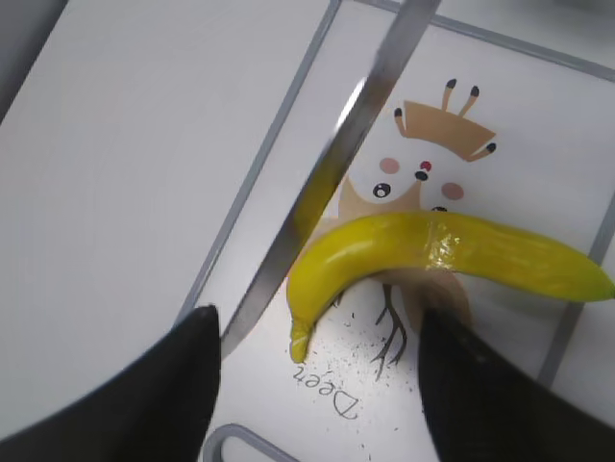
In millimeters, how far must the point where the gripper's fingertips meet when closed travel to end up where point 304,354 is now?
196

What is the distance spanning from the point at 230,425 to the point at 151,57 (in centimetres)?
27.7

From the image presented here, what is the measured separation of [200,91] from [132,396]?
30.8 cm

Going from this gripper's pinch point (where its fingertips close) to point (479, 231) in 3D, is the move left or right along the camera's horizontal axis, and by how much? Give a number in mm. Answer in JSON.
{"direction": "right", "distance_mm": 93}

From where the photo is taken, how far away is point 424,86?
12.42 inches

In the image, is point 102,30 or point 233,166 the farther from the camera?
point 102,30

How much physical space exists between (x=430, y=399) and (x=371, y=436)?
20.6 centimetres

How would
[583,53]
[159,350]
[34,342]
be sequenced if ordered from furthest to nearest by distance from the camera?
1. [34,342]
2. [583,53]
3. [159,350]

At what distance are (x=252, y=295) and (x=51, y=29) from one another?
11.47 inches

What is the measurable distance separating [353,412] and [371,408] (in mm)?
12

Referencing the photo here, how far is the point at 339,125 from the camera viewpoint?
32.6 centimetres

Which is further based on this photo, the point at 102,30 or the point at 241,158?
the point at 102,30

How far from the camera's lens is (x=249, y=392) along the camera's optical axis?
31.4cm

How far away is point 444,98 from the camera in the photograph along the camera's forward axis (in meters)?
0.312

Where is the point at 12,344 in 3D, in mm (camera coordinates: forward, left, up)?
(364, 228, -97)

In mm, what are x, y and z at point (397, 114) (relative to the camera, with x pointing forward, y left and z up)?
(317, -58, 69)

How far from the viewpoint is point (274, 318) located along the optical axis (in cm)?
31.7

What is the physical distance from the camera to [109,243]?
356 mm

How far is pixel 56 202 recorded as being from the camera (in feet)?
1.220

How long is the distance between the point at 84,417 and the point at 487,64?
1.011ft

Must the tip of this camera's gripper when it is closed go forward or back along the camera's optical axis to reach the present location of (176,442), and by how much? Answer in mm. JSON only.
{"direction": "back", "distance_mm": 31}

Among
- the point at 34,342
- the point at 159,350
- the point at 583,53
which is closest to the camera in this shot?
the point at 159,350

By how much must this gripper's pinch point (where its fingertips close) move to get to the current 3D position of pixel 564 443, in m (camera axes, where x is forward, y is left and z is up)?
(-0.055, -0.033, 0.002)

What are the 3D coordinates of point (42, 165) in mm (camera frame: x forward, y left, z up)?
(380, 213, 42)

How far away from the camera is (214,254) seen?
334 millimetres

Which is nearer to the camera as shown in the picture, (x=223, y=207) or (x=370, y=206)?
(x=370, y=206)

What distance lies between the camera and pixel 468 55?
1.022 feet
